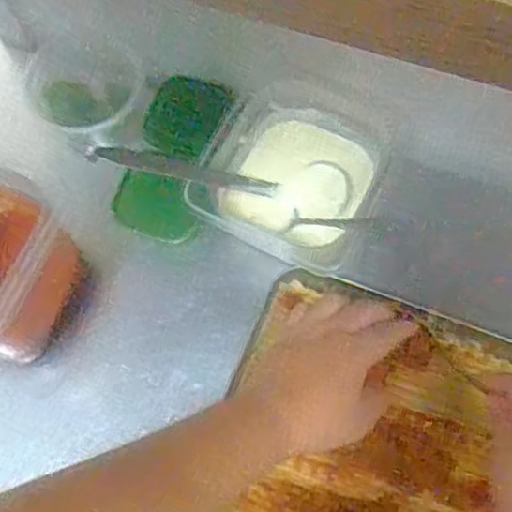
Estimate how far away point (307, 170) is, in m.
0.589
